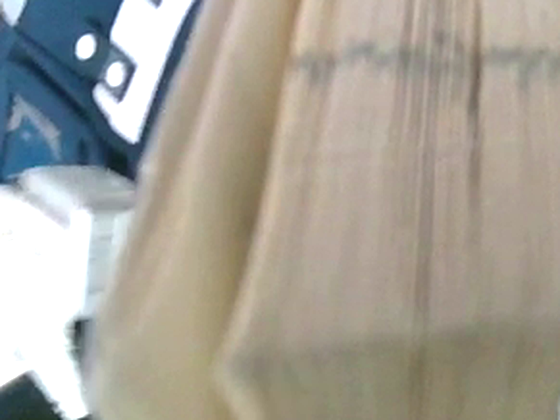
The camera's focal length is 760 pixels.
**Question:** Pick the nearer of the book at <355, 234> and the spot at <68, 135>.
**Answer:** The book at <355, 234>

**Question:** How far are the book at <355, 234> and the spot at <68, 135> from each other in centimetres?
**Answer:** About 44.6 centimeters

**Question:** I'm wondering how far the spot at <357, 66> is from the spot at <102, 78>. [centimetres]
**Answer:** About 40.2 centimeters

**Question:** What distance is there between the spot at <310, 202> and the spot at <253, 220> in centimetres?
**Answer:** About 0.5 centimeters

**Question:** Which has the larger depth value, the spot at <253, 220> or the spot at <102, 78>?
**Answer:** The spot at <102, 78>

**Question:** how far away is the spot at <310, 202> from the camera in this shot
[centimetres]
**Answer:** About 5.7 centimeters

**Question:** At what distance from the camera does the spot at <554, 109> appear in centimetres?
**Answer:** About 6.1 centimeters

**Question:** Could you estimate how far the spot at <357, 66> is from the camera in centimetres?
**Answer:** About 6.0 centimeters

